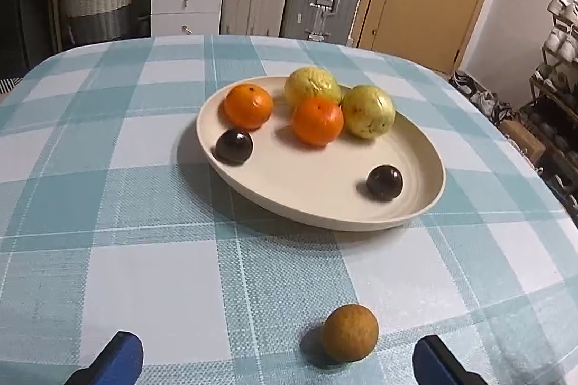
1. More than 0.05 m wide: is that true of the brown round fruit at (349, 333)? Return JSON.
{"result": false}
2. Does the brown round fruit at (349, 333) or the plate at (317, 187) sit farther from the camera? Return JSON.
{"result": "plate"}
